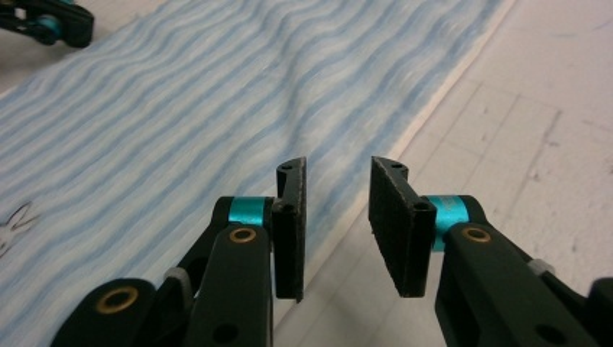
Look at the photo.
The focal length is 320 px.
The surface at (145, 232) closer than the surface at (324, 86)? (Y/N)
Y
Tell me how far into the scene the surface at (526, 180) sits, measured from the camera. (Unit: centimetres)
13.7 cm
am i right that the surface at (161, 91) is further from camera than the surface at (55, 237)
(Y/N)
Y
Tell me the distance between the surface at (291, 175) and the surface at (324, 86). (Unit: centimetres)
11.3 cm
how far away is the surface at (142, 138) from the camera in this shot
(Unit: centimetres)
18.4 cm
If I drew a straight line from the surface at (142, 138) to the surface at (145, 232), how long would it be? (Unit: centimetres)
6.4 cm
